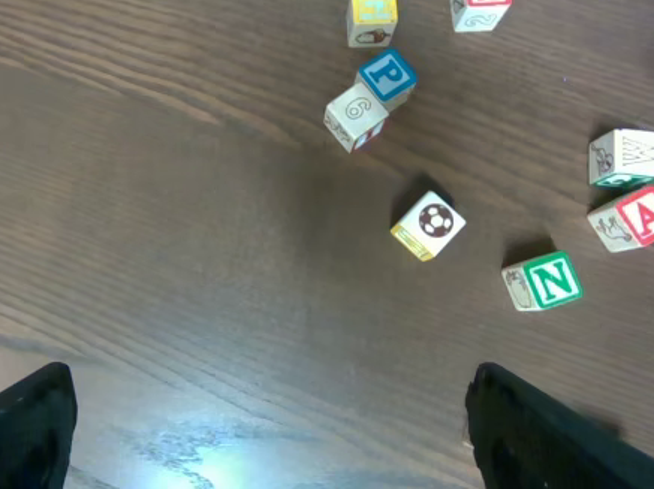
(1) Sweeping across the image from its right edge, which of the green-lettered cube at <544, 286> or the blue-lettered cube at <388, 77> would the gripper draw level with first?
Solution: the green-lettered cube
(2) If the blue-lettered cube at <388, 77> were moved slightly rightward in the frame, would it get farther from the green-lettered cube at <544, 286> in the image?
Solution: no
